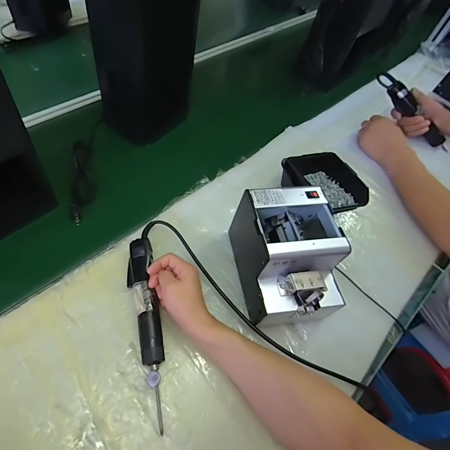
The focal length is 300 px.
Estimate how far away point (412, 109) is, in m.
0.769
